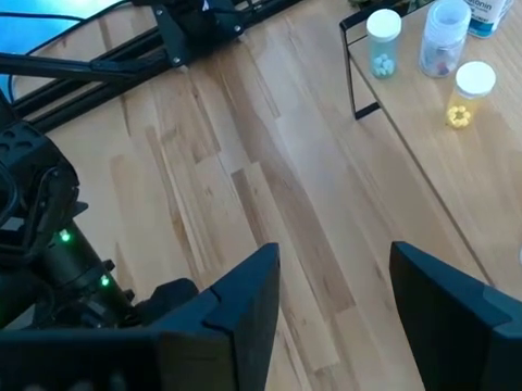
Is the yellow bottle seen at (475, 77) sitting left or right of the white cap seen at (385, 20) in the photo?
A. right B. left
A
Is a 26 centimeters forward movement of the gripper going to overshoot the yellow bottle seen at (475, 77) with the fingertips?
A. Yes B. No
A
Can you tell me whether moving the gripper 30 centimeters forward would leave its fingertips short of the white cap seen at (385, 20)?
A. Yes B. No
B
